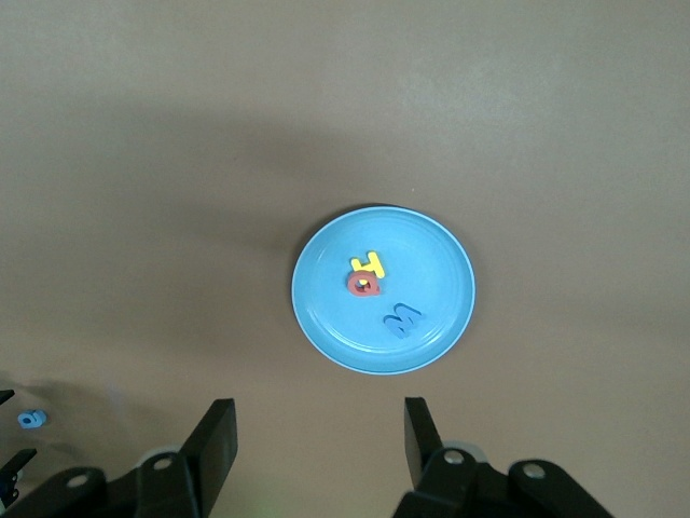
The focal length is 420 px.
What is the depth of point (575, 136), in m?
0.410
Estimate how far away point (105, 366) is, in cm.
53.4
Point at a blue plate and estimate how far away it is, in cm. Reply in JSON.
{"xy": [391, 331], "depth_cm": 48.4}
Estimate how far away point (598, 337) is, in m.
0.477
